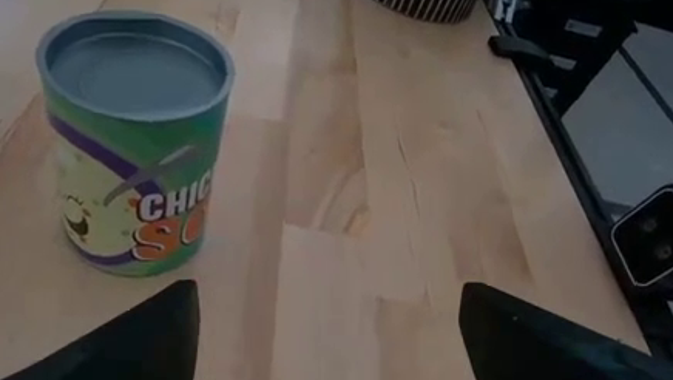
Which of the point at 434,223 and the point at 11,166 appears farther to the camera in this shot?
the point at 434,223

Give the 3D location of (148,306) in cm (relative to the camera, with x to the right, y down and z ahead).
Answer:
(-3.4, 2.1, 8.6)

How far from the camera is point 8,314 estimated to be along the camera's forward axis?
176 mm

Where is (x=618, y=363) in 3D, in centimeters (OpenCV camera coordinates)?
(3.9, 2.4, 7.1)

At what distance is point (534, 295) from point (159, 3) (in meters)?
0.318

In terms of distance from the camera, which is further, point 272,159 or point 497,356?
point 272,159

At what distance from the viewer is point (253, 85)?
0.328m

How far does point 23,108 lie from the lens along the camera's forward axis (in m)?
0.252

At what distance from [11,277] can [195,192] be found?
0.083 meters

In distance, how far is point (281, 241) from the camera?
24.3 centimetres

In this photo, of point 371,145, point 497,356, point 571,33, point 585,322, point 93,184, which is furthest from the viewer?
point 571,33

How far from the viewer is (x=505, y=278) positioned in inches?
10.72

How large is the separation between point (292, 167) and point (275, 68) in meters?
0.100

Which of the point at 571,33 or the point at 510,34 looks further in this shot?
the point at 571,33

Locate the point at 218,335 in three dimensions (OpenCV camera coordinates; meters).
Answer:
(-0.048, 0.060, 0.198)

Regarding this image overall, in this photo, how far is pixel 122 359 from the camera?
0.215 feet

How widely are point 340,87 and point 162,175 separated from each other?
209 millimetres

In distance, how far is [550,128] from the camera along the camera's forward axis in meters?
0.404

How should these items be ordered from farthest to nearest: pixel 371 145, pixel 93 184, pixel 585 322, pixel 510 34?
pixel 510 34
pixel 371 145
pixel 585 322
pixel 93 184

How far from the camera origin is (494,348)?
94 mm

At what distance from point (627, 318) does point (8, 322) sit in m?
0.302

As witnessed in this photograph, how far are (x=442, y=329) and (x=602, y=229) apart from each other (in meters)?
0.148

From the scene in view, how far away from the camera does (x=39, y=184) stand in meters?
0.222
